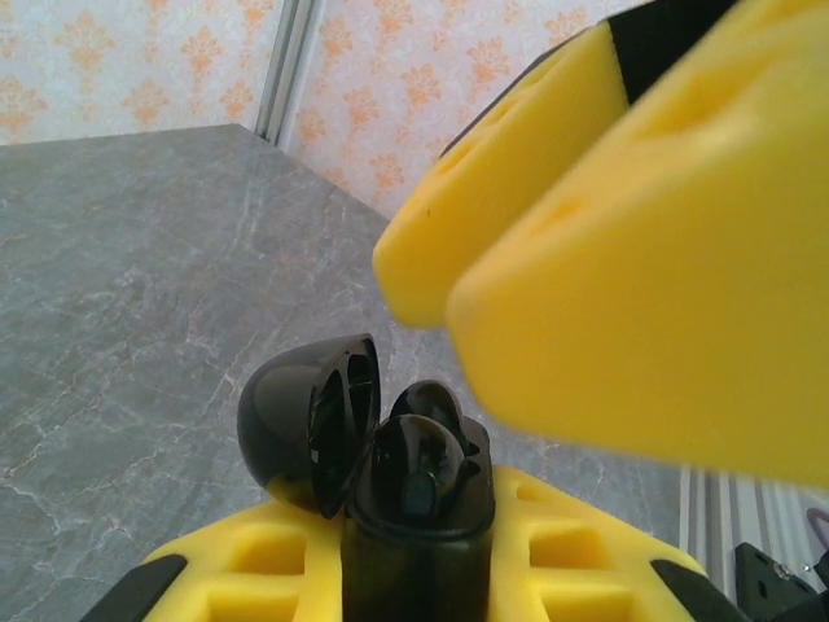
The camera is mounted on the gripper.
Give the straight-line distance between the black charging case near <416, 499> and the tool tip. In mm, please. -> 30 millimetres
